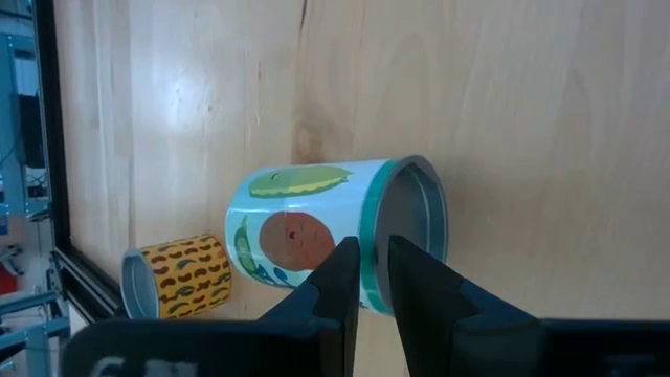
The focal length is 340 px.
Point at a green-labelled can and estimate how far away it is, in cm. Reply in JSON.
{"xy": [314, 236], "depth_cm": 12.3}
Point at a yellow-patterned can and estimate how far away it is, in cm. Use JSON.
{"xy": [179, 278], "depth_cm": 24.1}
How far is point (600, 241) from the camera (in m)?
0.125
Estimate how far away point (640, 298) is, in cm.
11.9
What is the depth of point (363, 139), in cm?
19.1
